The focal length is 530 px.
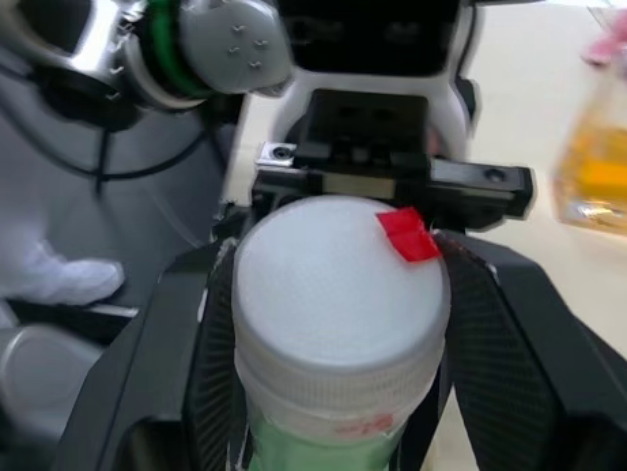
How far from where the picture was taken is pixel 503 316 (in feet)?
0.230

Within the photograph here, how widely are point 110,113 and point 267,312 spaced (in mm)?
263

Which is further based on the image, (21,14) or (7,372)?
(7,372)

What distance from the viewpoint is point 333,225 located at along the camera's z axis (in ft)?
0.336

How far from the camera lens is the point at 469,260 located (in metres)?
0.084

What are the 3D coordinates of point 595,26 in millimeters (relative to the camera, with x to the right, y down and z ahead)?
(314, -234, 599)

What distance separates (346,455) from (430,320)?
0.126 feet

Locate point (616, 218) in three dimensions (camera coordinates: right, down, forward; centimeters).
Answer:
(21.2, -1.2, 38.2)

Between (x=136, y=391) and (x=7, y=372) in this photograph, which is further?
(x=7, y=372)

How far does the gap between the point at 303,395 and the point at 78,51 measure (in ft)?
0.891

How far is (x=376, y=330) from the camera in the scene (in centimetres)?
8.5

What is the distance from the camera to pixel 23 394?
40.5 centimetres

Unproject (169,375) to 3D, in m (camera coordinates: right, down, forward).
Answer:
(-0.017, 0.016, 0.061)

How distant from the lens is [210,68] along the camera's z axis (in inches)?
11.18

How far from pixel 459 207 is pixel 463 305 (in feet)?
0.221

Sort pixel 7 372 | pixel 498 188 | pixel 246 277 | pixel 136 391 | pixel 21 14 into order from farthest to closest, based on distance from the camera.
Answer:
1. pixel 7 372
2. pixel 21 14
3. pixel 498 188
4. pixel 246 277
5. pixel 136 391

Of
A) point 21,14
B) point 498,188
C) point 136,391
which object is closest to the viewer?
point 136,391

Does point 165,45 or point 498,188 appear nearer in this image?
point 498,188

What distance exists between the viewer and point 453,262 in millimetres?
91

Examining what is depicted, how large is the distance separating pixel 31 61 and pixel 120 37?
50 millimetres

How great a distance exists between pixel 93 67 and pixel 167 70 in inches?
1.65

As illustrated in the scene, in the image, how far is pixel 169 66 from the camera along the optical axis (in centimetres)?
29.1

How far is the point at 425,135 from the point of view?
15.5 cm
